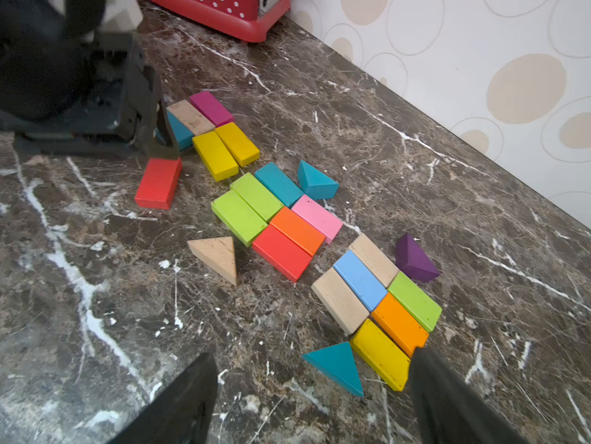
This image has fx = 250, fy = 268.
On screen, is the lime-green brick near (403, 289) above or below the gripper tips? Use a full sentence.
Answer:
In the frame, the lime-green brick near (403, 289) is above the gripper tips.
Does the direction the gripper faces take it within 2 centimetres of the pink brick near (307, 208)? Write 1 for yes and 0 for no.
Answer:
0
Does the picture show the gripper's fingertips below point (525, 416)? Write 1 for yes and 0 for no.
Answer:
0.
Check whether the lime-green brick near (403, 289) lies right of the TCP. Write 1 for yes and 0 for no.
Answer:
1
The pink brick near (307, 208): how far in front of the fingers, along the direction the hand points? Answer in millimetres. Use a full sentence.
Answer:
Along the tool axis, the pink brick near (307, 208) sits beyond the tool tip by 210 millimetres.
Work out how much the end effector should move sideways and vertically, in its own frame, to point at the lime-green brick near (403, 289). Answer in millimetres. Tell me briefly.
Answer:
Go 97 millimetres to the right and 101 millimetres down.
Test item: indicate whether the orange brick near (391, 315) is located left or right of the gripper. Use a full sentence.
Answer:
Relative to the gripper, the orange brick near (391, 315) is on the right.
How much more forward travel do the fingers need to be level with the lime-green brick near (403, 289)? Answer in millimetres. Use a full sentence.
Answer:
The forward offset of the lime-green brick near (403, 289) from the gripper's fingertips along the approach axis is 156 millimetres.
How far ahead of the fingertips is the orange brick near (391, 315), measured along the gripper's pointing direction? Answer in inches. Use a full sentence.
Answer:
Looking down the gripper's axis, the fingertips are behind the orange brick near (391, 315) by 5.1 inches.
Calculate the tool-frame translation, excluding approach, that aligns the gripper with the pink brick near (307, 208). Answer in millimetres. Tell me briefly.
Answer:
It's 11 millimetres to the left and 34 millimetres down.
